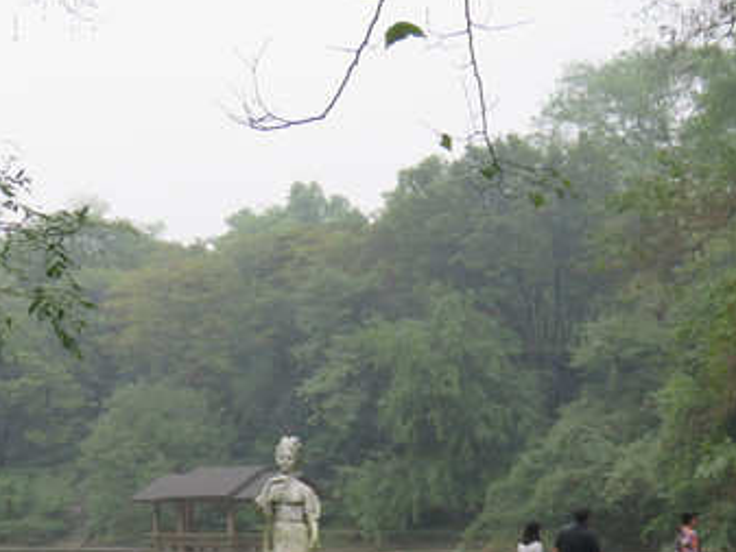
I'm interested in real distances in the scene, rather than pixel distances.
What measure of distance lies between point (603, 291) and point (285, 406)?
643 inches

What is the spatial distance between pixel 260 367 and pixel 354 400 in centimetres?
929

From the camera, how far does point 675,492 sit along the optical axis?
1146 inches

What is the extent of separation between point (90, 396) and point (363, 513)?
75.5 ft

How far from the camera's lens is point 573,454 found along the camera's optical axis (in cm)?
4379

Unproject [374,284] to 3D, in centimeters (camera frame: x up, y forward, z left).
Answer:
(-41, 5775, -29)

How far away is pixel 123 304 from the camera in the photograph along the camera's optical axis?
67.1 m

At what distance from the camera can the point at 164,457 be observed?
57422 millimetres

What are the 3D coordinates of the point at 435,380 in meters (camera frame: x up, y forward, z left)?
(-3.90, 49.05, -2.51)

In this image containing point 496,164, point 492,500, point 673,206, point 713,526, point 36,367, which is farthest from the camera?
point 36,367

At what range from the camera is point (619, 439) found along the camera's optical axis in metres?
43.5

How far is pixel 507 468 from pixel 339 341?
10452 millimetres

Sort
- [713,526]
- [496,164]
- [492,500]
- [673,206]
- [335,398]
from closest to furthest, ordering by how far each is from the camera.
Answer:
[496,164], [673,206], [713,526], [492,500], [335,398]

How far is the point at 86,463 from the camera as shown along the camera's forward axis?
192 ft

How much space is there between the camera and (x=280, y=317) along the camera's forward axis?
6253cm

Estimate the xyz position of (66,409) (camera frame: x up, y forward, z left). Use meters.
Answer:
(-6.60, 65.38, 14.90)

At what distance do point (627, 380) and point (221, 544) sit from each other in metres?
15.7

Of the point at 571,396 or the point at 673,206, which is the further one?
the point at 571,396

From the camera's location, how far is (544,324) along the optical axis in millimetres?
55870

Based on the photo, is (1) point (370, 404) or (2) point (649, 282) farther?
(1) point (370, 404)

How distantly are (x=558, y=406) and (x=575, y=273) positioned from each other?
5622 millimetres

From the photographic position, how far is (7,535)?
57437 millimetres

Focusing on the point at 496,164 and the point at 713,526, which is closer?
the point at 496,164
